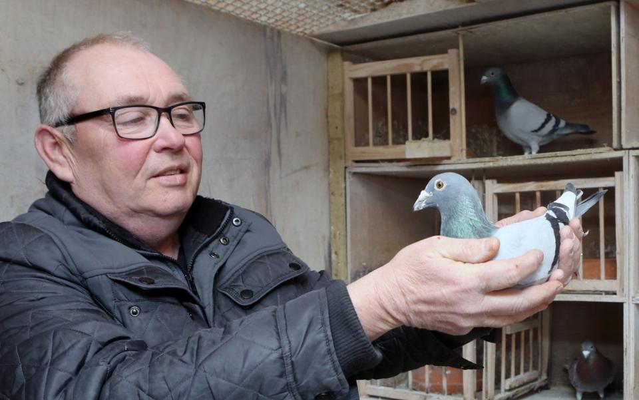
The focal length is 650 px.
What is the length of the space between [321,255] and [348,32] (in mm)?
739

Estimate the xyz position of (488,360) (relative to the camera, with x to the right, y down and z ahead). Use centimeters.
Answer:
(54, 51, 208)

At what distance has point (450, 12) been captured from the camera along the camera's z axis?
1925mm

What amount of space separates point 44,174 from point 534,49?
1697 millimetres

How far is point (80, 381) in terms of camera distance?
0.77m

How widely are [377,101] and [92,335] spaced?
1751 millimetres

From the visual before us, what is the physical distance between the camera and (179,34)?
67.6 inches

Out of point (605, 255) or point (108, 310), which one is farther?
point (605, 255)

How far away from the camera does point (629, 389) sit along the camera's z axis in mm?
1814

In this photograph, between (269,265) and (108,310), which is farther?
(269,265)

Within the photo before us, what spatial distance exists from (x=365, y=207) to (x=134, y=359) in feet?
5.18

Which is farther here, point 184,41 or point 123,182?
point 184,41

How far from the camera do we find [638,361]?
1831 mm

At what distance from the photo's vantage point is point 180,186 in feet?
3.67

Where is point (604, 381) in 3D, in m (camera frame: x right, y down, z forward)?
(0.95, 0.60, 2.17)

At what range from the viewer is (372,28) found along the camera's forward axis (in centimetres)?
207

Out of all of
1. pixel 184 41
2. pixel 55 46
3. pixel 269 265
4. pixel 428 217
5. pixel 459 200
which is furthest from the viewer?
pixel 428 217

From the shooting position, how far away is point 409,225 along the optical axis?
2.59 m

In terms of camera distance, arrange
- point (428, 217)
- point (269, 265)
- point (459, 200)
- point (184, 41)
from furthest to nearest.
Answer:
point (428, 217) → point (184, 41) → point (269, 265) → point (459, 200)

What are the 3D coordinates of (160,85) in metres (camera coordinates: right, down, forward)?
(-0.27, -0.20, 1.13)

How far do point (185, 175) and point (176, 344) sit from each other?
0.38 meters

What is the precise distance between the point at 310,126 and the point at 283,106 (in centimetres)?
16

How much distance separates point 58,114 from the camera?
111 centimetres
